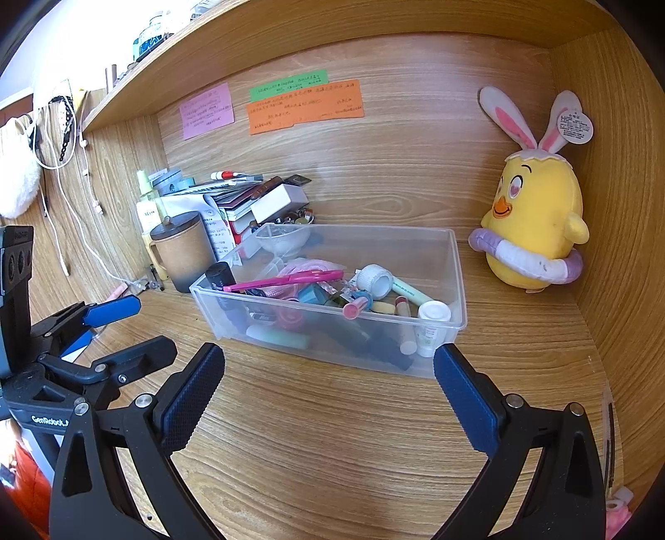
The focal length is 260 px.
Relative to the camera, pixel (235, 334) sits at a depth of 27.1 centimeters.
The depth gap between pixel (418, 398) and the farther pixel (386, 111) is 13.2 centimeters.
Looking through the camera, pixel (278, 109) is about 36.7 centimeters away.
Depth comparison of pixel (296, 458) and pixel (307, 249): the farther is pixel (307, 249).
